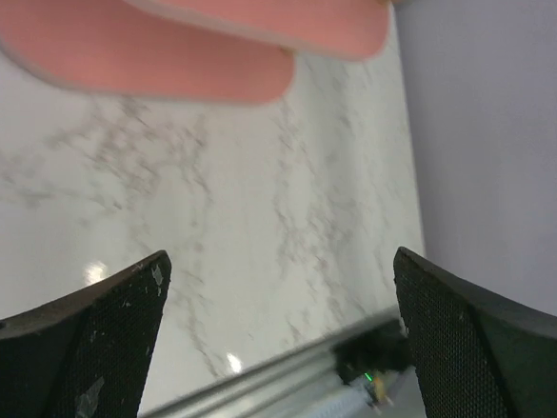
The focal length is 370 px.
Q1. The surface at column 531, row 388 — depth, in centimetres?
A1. I'd say 6.6 cm.

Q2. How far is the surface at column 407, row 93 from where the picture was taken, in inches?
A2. 34.9 in or so.

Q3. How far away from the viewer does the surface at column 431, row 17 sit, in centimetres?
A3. Depth: 89.2 cm.

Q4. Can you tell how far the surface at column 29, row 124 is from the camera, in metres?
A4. 0.360 m, roughly.

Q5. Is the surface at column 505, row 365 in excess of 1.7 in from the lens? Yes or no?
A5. yes

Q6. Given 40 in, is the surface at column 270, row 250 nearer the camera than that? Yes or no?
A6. yes

